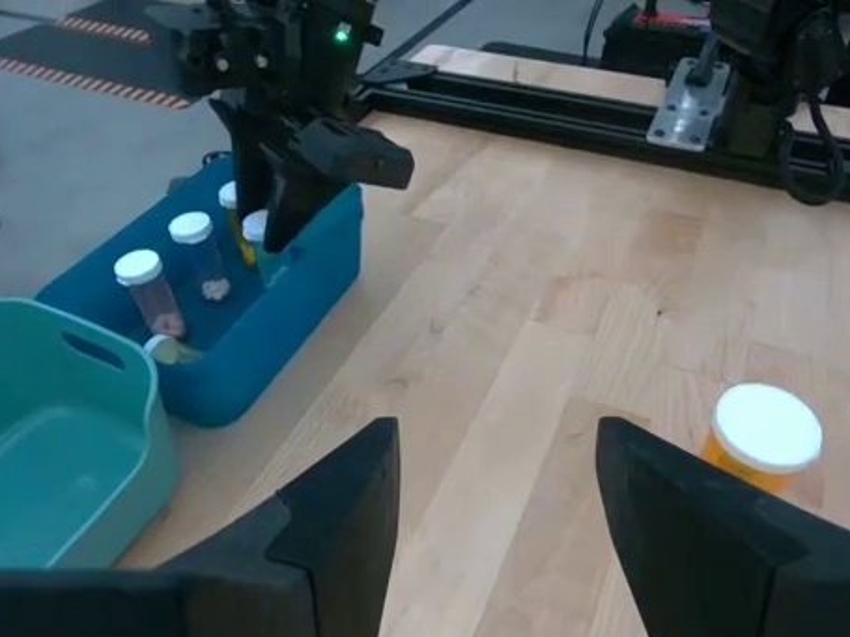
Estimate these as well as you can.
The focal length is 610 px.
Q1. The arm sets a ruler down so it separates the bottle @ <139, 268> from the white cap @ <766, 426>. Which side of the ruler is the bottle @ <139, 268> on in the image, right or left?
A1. Left

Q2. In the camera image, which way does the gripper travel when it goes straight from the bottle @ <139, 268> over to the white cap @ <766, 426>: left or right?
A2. Right

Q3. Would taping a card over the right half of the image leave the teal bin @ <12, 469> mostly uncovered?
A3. Yes

